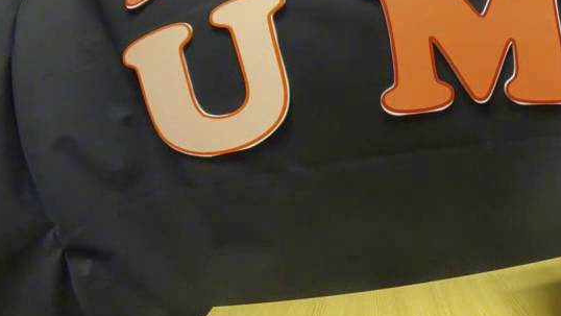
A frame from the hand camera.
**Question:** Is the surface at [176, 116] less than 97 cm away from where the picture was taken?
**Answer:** Yes

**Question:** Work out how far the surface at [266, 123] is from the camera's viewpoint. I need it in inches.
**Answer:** Depth: 21.8 in.

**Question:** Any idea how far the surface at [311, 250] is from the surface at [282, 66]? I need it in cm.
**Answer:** Around 36.5 cm.

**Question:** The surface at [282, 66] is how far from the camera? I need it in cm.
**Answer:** Roughly 53.9 cm.

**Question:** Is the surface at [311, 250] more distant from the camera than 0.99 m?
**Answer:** No

